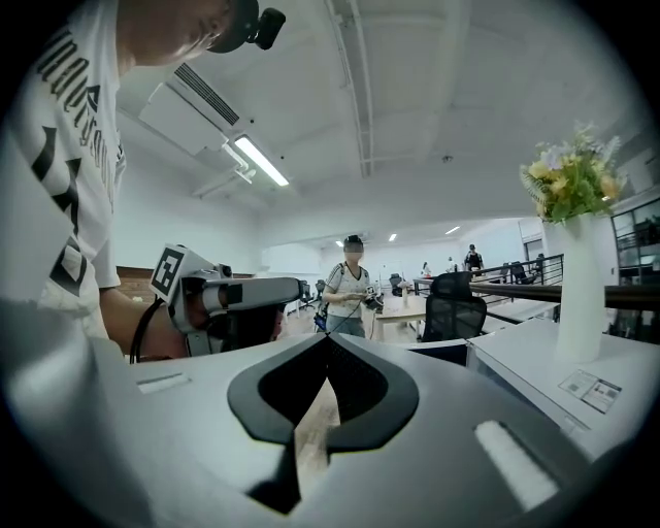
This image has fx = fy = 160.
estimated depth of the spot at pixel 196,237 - 2.28 m.
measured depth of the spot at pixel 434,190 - 2.74 m.
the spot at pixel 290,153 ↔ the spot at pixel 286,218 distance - 1.61 m.
